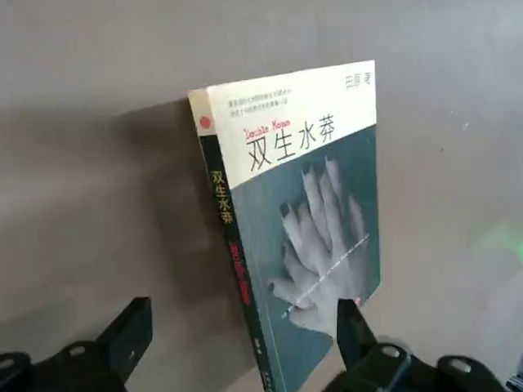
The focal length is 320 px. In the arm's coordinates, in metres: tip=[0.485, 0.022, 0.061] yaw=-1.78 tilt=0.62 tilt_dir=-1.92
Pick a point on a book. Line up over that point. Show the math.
Book: at (302, 221)
Spot straight below the gripper: (196, 262)
Offset right in the image ≈ 0.061 m
Offset up in the image ≈ 0.025 m
Image right, in the arm's axes = (cos(yaw), sin(yaw)) = (cos(-1.78), sin(-1.78)) = (-0.208, -0.978)
Image up, in the arm's axes = (-sin(yaw), cos(yaw)) = (0.978, -0.208)
Move = offset right * image right + offset up * image up = 0.061 * (-0.208, -0.978) + 0.025 * (0.978, -0.208) = (0.012, -0.065) m
New position = tip + move = (0.485, 0.022) + (0.012, -0.065) = (0.497, -0.043) m
Length of the move = sqrt(0.012^2 + (-0.065)^2) = 0.066 m
Lined up before the move (within 0.02 m)? 0.066 >= 0.02, so no
